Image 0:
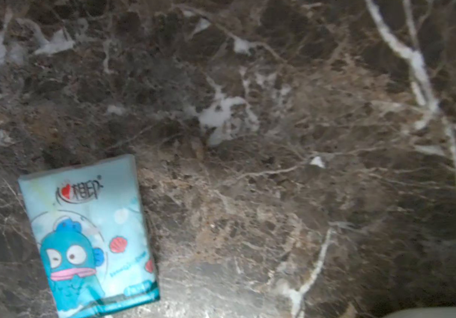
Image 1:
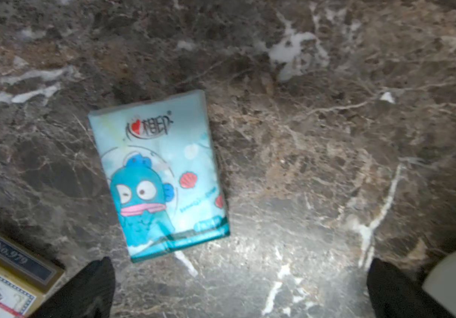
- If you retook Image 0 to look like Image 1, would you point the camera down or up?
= down
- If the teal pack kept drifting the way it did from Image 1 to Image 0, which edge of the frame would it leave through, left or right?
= left
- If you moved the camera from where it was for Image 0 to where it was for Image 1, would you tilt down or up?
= down
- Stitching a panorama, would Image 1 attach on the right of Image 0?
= no
